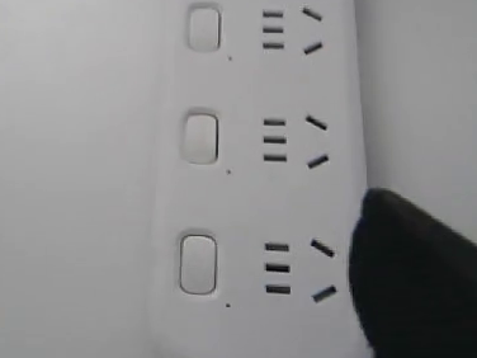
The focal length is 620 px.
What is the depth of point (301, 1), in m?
0.231
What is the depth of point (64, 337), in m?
0.224
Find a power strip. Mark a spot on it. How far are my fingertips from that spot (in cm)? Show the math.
Where the fingertips would meet: at (173, 262), depth: about 12.0 cm
Power strip: at (261, 152), depth: about 21.1 cm
Ahead = object depth - fingertip depth = 21.1 - 12.0 = 9.1 cm
Right of the fingertips: about 3.1 cm
Down from the fingertips: about -1.3 cm
Straight-line distance = sqrt(ahead^2 + right^2 + down^2) = sqrt(9.1^2 + 3.1^2 + (-1.3)^2) = 9.7 cm
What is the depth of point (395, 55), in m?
0.252
